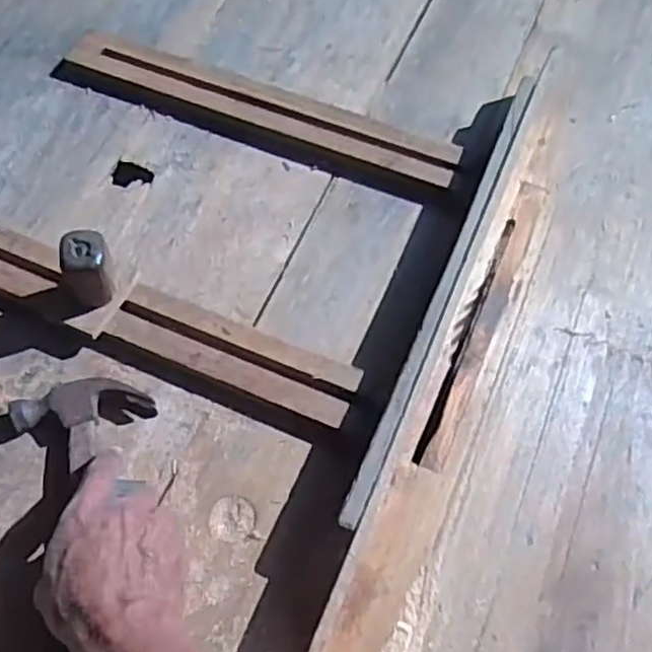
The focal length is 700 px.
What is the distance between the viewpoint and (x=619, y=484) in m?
0.563

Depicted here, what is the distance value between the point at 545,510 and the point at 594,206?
322mm

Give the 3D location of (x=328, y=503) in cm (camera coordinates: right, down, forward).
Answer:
(0.1, 13.5, 53.0)

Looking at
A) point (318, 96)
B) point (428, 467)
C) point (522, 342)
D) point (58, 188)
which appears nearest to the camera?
point (428, 467)

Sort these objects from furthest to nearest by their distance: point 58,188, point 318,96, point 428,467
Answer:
point 318,96 → point 58,188 → point 428,467

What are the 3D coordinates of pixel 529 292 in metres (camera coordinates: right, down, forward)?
(0.186, -0.030, 0.656)

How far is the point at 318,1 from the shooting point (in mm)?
862

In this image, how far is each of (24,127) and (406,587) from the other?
58.8cm

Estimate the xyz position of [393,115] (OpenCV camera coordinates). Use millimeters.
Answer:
(72, -225, 764)

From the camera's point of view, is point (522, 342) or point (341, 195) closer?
point (522, 342)

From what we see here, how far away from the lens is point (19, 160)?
0.707 meters

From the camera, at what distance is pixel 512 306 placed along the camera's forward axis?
0.646 metres

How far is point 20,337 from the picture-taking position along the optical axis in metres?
0.599

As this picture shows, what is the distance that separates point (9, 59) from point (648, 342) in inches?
28.66

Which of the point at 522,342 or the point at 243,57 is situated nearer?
the point at 522,342

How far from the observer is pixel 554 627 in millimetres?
504

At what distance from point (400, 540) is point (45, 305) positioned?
358 millimetres

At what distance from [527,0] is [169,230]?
1.790 ft

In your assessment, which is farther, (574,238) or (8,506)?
(574,238)

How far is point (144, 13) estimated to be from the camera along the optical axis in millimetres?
832

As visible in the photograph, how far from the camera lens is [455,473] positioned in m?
0.560

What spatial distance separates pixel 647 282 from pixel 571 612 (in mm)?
317

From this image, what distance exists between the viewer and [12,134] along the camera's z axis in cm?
72.3
